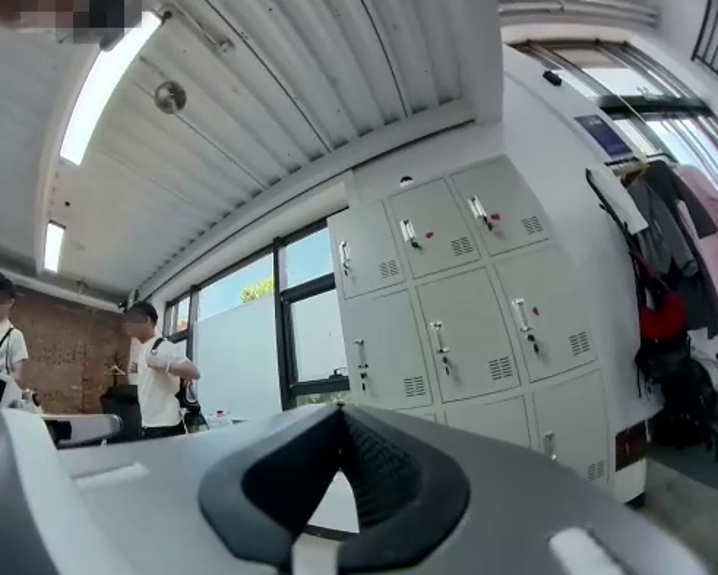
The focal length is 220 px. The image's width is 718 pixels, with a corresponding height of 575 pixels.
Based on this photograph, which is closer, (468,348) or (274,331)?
(468,348)

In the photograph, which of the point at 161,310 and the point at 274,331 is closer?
the point at 274,331

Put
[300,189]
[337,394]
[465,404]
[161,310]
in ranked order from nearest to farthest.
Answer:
[465,404] < [337,394] < [300,189] < [161,310]

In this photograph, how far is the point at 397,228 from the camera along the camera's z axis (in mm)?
902

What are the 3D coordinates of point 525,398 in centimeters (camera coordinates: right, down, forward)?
(52.4, 33.8, 55.6)

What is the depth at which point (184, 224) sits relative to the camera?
6.750 feet

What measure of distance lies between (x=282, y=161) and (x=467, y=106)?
162.8 cm

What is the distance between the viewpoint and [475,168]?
2.786ft

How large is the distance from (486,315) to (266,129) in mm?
1907

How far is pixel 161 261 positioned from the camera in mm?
2479

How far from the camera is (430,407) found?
654 millimetres

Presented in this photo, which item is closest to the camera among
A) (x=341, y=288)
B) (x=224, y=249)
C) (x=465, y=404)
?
(x=465, y=404)

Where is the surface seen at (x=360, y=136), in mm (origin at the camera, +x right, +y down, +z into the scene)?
(28, -1297, 1706)

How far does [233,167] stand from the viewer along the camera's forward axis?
1.658 m

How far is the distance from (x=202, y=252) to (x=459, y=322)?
8.996ft

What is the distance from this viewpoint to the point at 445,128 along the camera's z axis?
1.495 metres

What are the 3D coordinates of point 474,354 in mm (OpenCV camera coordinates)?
(376, 214, 659)

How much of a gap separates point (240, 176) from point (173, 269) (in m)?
1.747

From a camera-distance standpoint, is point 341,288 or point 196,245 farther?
point 196,245

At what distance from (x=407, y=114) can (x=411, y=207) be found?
4.196 ft

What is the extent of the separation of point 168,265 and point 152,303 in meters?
0.887

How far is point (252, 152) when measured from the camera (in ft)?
5.232

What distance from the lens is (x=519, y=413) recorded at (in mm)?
549
